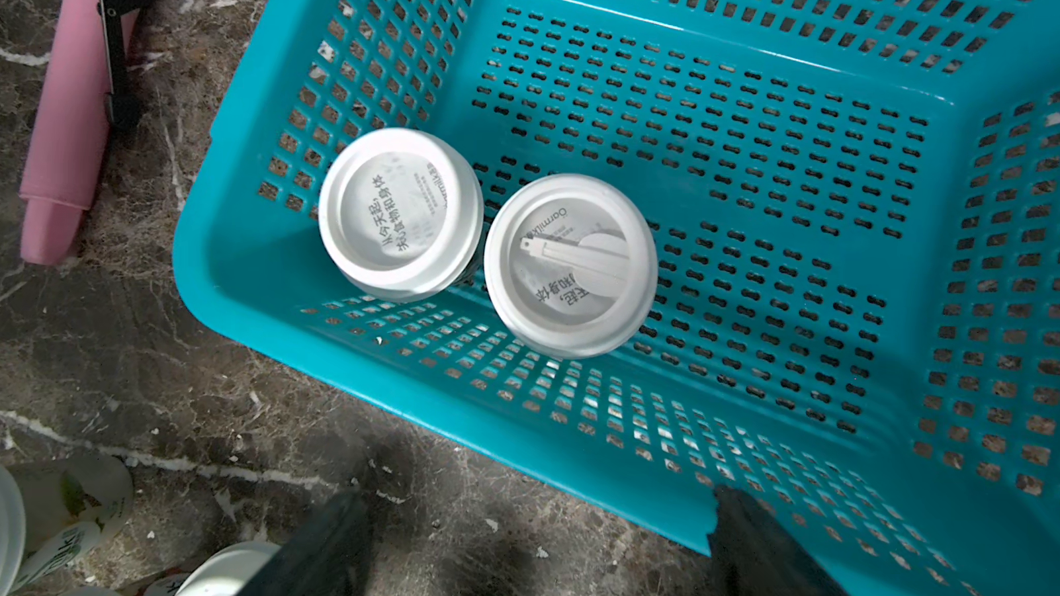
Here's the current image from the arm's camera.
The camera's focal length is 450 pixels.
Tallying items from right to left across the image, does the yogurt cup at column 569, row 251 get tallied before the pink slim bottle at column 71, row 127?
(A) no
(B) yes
(B) yes
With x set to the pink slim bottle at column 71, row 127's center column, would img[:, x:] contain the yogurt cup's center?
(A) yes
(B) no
(A) yes
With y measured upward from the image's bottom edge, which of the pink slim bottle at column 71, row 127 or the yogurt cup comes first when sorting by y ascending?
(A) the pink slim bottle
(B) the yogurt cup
(B) the yogurt cup
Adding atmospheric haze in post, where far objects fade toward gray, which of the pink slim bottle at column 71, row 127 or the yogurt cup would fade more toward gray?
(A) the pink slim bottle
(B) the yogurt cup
(A) the pink slim bottle
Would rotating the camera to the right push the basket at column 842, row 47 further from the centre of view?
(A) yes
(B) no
(B) no
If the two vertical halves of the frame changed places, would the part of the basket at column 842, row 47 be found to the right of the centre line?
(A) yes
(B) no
(B) no
